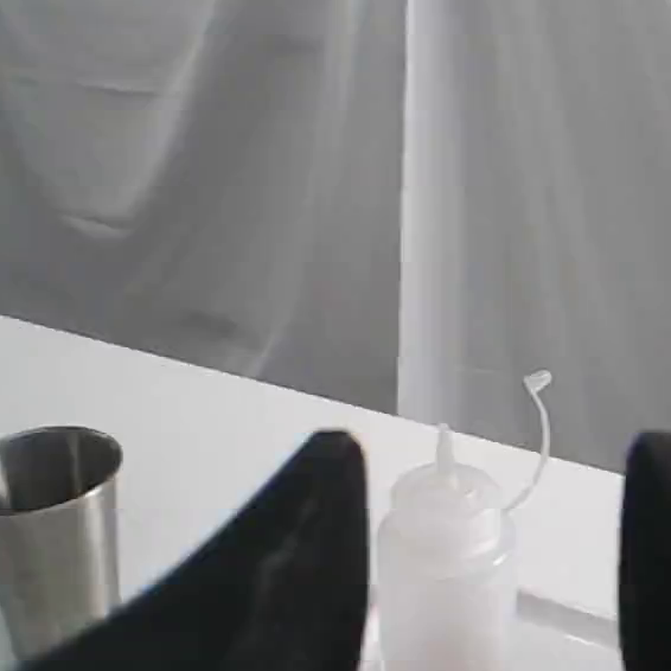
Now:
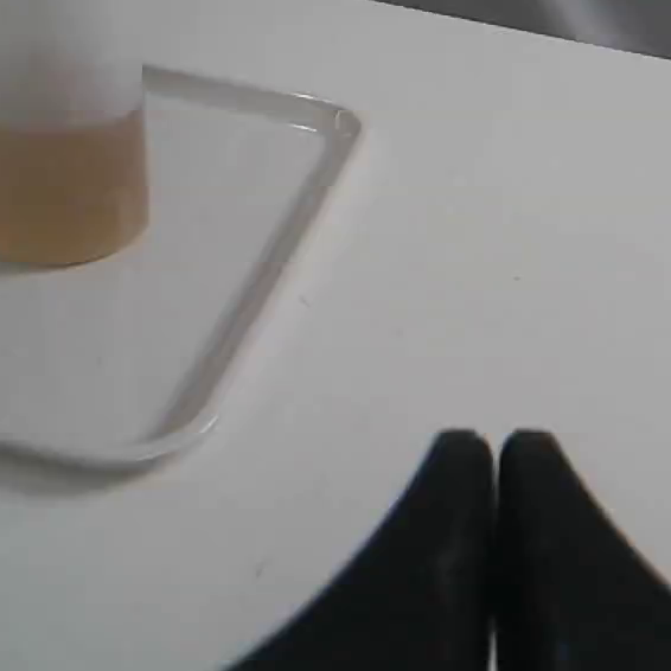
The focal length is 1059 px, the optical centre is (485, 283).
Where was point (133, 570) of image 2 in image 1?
out of view
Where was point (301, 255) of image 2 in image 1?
out of view
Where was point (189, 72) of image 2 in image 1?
[542, 593]
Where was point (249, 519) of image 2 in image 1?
out of view
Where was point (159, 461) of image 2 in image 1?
out of view
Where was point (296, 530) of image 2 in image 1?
out of view
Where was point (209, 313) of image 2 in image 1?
out of view
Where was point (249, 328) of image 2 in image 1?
out of view
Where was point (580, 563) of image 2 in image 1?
on the gripper
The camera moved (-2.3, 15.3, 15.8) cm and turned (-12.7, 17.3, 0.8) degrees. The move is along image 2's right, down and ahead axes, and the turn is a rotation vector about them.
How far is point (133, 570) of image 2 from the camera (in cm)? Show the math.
In image 1: out of view, so can't triangulate
Depth by eye ≈ 29.6 cm
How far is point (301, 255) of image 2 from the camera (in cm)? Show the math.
In image 1: out of view, so can't triangulate
Depth by eye ≈ 42.6 cm
